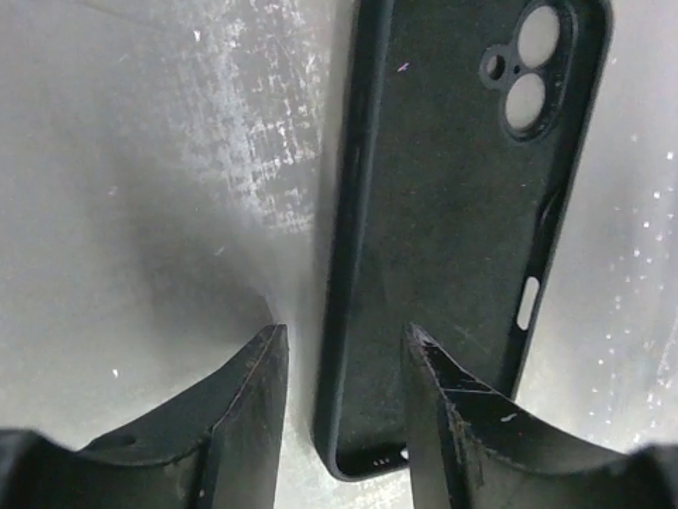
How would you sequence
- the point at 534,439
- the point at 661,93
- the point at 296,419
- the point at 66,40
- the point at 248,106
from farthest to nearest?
the point at 661,93, the point at 296,419, the point at 248,106, the point at 66,40, the point at 534,439

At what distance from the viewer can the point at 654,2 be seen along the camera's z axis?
0.173 metres

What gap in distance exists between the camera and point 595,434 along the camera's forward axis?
263 mm

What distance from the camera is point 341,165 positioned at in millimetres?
142

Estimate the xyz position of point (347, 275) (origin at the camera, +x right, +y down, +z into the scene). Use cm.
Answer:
(0.2, 0.6, 15.0)

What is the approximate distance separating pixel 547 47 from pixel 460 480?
0.132 metres

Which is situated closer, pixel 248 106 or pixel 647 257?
pixel 248 106

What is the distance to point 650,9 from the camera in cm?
17.4

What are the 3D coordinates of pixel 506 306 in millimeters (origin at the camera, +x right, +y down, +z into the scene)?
(58, 18, 189)

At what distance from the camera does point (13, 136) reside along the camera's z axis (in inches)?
4.16

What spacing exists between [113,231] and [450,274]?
9.8 centimetres

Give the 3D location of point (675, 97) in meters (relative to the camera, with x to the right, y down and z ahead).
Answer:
(0.120, -0.056, 0.196)

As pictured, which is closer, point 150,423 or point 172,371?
point 150,423

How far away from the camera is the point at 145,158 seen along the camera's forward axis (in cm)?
11.9

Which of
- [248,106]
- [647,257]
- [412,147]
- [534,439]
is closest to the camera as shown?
[534,439]

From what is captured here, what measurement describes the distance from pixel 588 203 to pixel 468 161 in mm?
64

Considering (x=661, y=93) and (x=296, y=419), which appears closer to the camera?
(x=296, y=419)

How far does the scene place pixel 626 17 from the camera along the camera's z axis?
0.559 feet

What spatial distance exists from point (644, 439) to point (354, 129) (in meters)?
0.257

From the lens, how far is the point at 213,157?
0.412 feet

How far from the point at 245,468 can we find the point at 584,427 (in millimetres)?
215

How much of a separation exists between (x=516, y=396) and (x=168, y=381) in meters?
0.129

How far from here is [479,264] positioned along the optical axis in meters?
0.175
